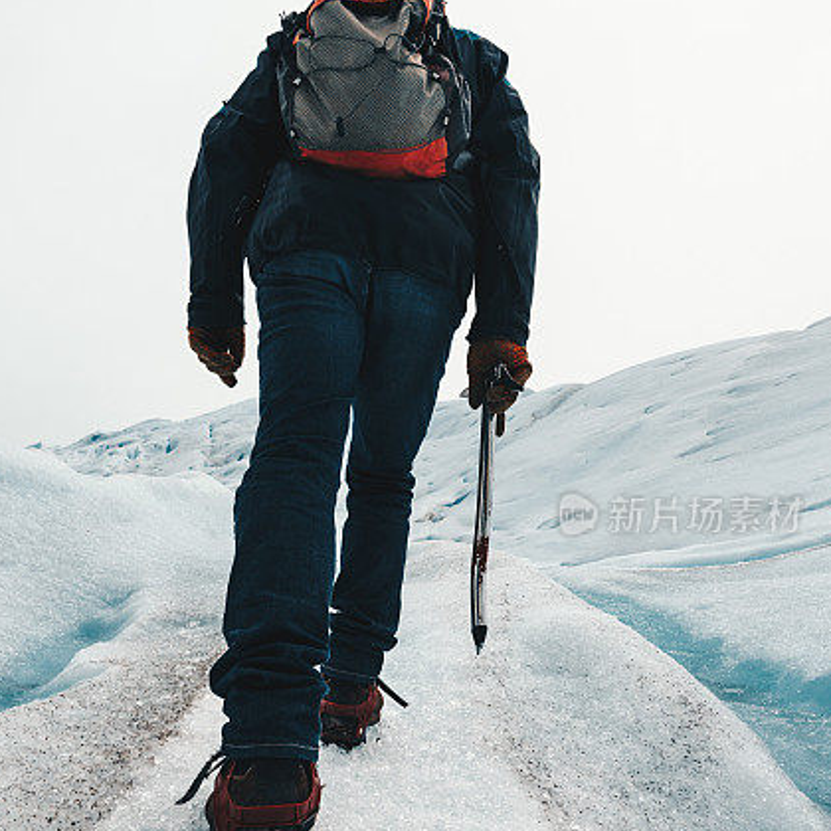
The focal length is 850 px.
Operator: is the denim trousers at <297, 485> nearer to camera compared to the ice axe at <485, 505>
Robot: Yes
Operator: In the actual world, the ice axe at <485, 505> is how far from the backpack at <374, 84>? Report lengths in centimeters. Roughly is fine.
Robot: About 90 cm
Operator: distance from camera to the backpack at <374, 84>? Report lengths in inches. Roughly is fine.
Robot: About 56 in
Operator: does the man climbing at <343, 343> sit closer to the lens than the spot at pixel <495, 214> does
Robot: Yes
